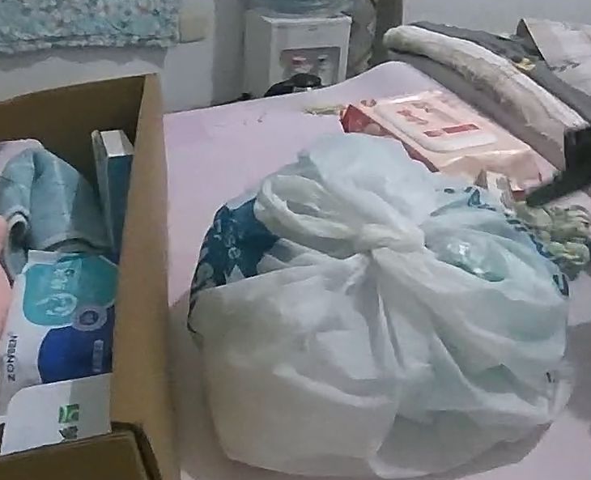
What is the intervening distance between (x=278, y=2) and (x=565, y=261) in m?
1.538

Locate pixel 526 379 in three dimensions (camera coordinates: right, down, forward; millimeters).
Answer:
(117, 69, 288)

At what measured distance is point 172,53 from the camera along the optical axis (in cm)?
188.3

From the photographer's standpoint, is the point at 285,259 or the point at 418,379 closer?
the point at 418,379

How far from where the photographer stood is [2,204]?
1.310ft

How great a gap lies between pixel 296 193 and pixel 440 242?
8.1 centimetres

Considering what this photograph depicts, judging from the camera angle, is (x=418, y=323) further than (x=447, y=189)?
No

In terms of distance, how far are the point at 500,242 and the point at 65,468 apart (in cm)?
25.8

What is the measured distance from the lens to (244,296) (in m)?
0.284

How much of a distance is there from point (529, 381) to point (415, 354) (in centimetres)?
6.7

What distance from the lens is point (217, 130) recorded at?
0.672 meters

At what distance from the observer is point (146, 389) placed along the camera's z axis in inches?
8.27

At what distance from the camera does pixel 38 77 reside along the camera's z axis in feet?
5.706

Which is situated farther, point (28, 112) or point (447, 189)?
point (28, 112)

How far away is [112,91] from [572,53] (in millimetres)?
626

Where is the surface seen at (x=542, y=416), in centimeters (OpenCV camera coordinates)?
(12.8, 9.0, 28.8)

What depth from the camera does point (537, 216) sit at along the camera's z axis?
426 millimetres

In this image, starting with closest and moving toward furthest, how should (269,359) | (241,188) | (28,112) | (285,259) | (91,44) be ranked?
(269,359), (285,259), (28,112), (241,188), (91,44)

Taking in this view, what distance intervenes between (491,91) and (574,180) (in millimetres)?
331

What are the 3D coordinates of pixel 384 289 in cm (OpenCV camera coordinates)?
(4.2, 2.3, 28.8)

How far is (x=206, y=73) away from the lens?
1.957m

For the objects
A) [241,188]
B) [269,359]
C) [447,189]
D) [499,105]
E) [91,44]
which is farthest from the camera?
[91,44]

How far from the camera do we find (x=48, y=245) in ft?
1.329
